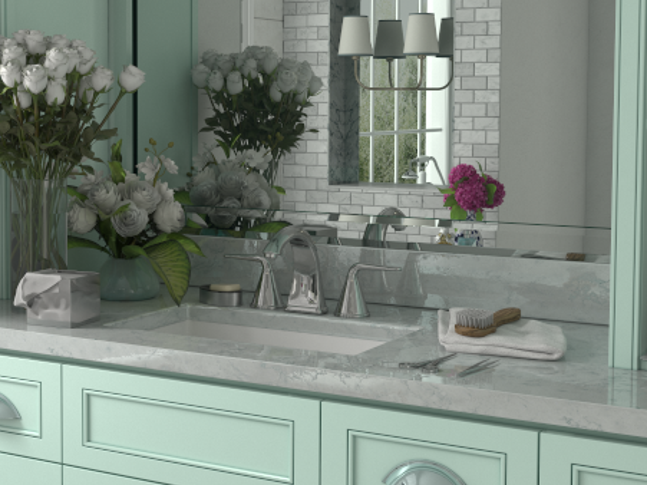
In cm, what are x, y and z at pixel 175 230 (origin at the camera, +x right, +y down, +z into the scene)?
(-36, -3, 308)

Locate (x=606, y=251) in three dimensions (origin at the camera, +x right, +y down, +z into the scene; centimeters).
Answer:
(60, 2, 280)

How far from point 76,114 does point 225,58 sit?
20.1 inches

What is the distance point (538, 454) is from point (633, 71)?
0.70 metres

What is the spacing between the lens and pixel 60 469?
264 cm

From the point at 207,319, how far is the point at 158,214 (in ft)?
0.91

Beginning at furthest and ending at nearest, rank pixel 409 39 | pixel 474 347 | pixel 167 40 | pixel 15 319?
pixel 167 40 → pixel 409 39 → pixel 15 319 → pixel 474 347

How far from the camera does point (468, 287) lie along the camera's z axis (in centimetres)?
295

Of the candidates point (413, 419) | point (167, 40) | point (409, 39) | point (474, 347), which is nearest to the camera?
point (413, 419)

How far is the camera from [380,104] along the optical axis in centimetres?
301

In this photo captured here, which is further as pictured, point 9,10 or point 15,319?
point 9,10

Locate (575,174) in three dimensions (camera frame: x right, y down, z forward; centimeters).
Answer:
(55, -15, 282)

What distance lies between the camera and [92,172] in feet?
9.36

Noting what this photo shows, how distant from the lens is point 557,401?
2.14 meters

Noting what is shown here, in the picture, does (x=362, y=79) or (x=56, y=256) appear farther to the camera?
(x=362, y=79)

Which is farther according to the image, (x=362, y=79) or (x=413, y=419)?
(x=362, y=79)

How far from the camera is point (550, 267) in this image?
286 centimetres

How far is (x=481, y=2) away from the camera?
2.88 meters

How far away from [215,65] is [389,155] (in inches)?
20.8

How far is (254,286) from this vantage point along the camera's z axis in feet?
10.5

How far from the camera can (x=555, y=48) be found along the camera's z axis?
9.24ft

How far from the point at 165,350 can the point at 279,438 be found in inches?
11.2

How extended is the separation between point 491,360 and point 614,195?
380mm
